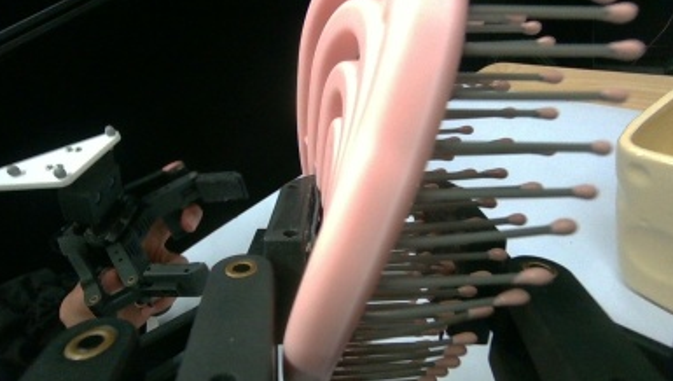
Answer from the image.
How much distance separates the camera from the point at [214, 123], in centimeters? 101.3 cm.
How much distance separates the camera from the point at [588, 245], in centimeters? 27.6 cm.
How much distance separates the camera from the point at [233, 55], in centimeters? 97.6 cm.
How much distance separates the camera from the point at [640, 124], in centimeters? 19.2 cm.
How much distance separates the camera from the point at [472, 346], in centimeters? 25.2 cm.
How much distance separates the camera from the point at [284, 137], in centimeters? 111.6 cm.
